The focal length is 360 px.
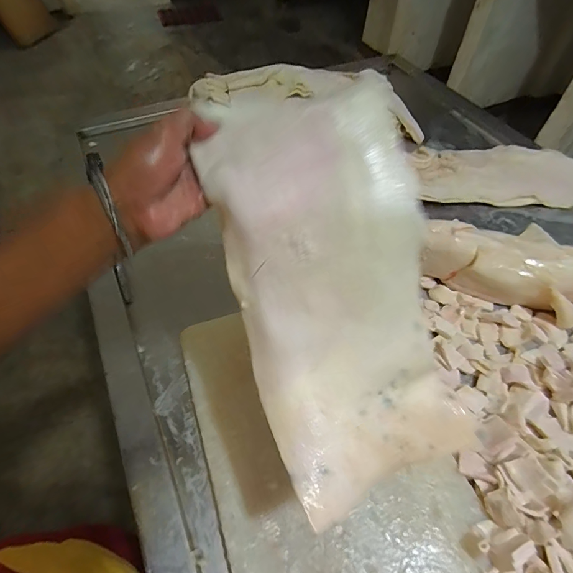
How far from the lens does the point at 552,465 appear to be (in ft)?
1.364

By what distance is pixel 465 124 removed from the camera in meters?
0.952

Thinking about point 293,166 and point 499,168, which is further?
point 499,168

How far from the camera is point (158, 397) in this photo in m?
0.520

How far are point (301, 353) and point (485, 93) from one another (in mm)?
2420

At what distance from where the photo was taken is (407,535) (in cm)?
41.0

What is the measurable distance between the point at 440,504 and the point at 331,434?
0.757 ft

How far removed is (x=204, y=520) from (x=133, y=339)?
0.277 metres

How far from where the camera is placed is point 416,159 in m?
0.791

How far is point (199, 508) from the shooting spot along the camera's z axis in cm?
43.9

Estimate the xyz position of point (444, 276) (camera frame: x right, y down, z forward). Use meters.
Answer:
(0.271, -0.018, 0.617)

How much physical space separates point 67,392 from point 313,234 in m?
1.282

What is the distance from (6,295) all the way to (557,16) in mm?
2575

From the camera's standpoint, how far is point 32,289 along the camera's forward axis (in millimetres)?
279

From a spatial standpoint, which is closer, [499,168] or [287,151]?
[287,151]

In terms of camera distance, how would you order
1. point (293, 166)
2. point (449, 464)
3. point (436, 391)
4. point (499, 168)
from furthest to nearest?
point (499, 168), point (449, 464), point (436, 391), point (293, 166)

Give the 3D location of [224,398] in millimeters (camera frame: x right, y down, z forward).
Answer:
(-85, 153, 493)

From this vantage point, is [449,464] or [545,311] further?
[545,311]

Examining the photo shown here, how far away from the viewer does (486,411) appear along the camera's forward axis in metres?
0.493

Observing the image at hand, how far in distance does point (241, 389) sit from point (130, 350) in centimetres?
19.1

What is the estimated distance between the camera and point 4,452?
1083 mm

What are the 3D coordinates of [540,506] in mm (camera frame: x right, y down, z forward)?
(286, 248, 404)

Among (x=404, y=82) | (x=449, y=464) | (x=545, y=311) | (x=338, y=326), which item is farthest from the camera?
(x=404, y=82)
